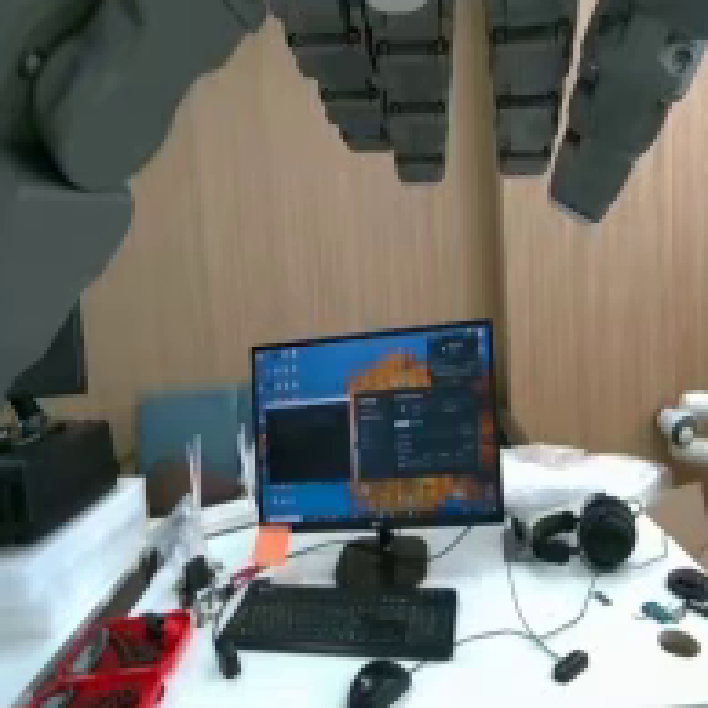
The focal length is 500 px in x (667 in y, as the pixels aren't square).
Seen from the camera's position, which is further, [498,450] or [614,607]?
[498,450]

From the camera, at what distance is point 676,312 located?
8.265 ft

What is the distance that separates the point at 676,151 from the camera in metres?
2.440

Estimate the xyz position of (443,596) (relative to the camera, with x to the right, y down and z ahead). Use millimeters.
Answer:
(174, 355, 969)

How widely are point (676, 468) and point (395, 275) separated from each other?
5.451 ft

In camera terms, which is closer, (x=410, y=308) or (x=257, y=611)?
(x=257, y=611)

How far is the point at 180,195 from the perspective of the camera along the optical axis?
2.815m

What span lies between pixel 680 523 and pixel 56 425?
7.263 ft

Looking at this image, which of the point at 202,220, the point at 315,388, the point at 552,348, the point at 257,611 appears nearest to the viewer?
the point at 257,611

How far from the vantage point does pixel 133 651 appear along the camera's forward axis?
3.142 feet

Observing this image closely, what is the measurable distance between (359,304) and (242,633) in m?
1.943

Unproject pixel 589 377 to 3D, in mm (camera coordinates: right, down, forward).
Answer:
(1212, 92, 2529)

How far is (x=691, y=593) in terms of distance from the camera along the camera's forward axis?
0.885m

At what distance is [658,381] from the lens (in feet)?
8.288

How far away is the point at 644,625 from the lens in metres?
0.849

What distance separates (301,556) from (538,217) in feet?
6.179

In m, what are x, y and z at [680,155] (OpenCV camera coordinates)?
(1.650, -0.758, 2.441)

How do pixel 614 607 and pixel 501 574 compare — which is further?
pixel 501 574

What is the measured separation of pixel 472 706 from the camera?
0.754m

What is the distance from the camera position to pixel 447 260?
273.5cm

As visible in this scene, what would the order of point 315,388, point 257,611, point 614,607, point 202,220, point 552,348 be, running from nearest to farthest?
1. point 614,607
2. point 257,611
3. point 315,388
4. point 552,348
5. point 202,220

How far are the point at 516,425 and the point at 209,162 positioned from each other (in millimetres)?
1957

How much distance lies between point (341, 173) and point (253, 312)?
75.9 cm
